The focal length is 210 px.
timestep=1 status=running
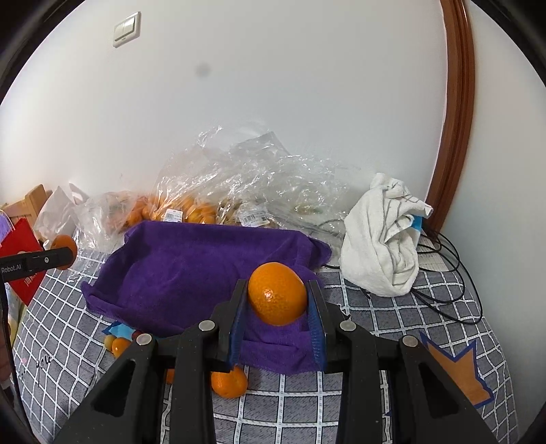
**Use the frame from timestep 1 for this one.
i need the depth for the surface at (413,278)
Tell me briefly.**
Its depth is about 10.9 in.

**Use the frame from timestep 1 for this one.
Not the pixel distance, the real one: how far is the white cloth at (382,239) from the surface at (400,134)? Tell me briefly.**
Roughly 11.4 in.

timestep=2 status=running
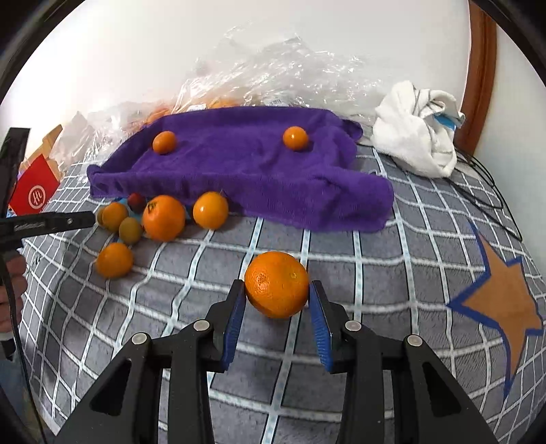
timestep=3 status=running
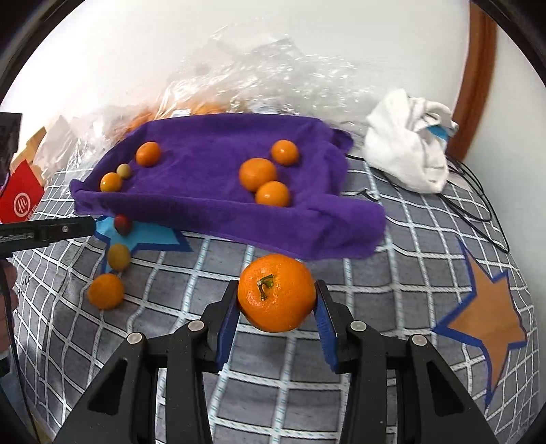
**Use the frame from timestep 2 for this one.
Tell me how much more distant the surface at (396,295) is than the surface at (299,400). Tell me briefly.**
1.5 in behind.

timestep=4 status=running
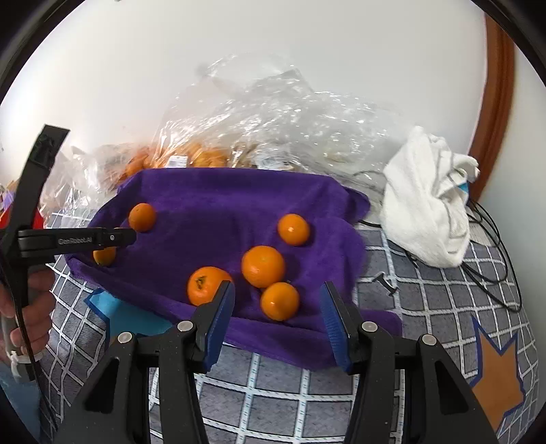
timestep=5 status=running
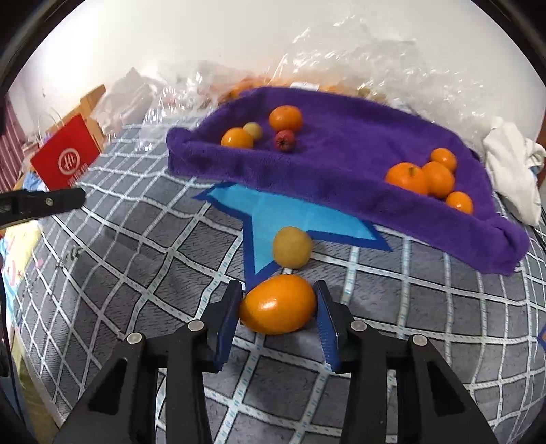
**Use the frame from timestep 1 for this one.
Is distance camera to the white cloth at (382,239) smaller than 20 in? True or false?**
true

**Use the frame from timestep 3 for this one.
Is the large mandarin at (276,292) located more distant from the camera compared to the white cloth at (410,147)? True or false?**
false

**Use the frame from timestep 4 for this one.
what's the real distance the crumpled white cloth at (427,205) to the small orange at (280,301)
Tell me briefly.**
About 7.1 in, straight-line.

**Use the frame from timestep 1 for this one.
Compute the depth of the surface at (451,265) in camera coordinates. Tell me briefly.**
The surface at (451,265) sits about 13.3 in away.

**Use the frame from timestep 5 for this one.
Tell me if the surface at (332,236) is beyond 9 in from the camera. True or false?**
false

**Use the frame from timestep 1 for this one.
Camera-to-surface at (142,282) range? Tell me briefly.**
The camera is 11.6 in from the surface at (142,282).

